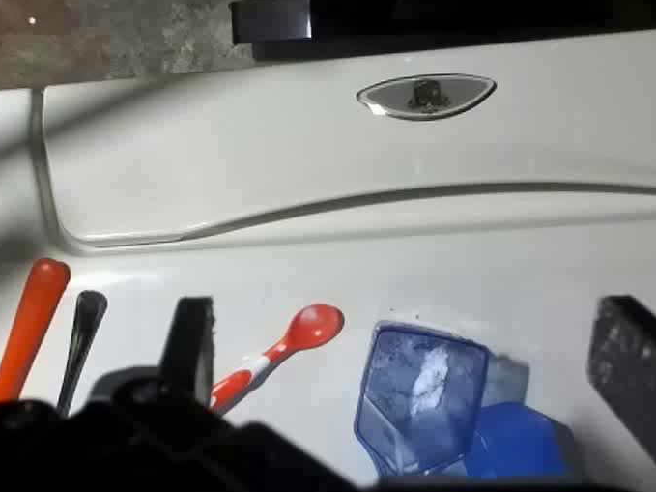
Camera-to-pixel (x=183, y=178) range in inches? Round it.

19 inches

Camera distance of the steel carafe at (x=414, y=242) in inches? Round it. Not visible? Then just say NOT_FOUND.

NOT_FOUND

Is there a blue cup in this image? Reply YES or NO.

YES

